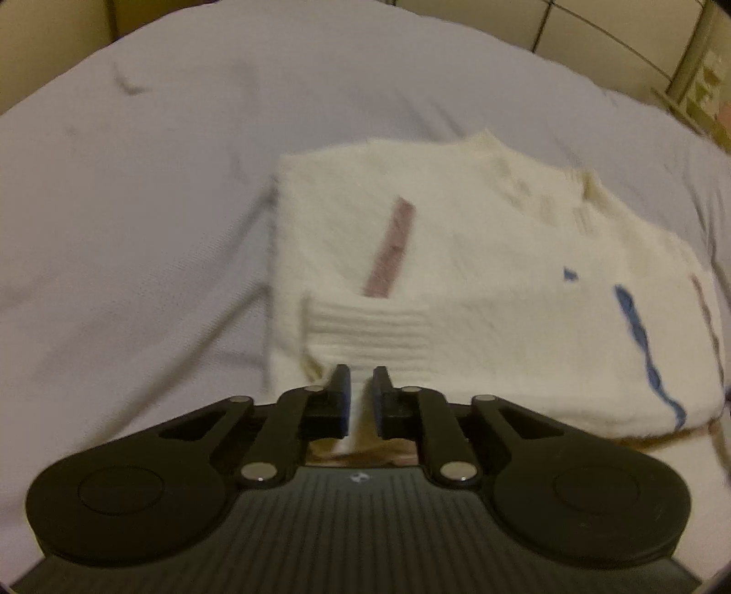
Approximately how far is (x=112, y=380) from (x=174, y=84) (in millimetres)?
347

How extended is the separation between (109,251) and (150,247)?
34mm

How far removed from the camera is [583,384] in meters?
0.174

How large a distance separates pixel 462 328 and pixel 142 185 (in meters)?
0.250

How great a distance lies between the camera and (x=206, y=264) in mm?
185

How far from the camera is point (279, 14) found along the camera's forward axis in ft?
1.583

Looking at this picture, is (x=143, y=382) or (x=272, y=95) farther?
(x=272, y=95)

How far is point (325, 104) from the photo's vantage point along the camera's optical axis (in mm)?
299

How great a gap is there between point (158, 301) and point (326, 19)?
2.037ft

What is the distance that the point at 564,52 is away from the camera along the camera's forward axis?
4.289 ft

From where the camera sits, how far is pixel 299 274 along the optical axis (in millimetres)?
182

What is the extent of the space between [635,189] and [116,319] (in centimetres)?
60.8

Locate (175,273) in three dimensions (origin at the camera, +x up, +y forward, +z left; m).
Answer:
(0.013, 0.178, 0.113)

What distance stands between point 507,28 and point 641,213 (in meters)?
1.747

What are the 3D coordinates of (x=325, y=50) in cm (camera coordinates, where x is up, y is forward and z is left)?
(34.2, 38.3, 5.5)

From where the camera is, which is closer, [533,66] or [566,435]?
[566,435]

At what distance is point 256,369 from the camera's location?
0.161 m

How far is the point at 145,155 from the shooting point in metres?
0.230

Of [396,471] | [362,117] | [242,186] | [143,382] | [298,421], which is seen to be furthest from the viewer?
[362,117]

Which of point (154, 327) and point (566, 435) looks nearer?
point (566, 435)

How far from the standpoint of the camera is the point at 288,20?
45.9 cm

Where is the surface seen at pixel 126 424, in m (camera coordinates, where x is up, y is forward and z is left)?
(-0.065, 0.131, 0.121)

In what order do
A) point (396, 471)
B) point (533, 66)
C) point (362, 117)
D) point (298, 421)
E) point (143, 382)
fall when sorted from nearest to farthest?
point (396, 471) → point (298, 421) → point (143, 382) → point (362, 117) → point (533, 66)
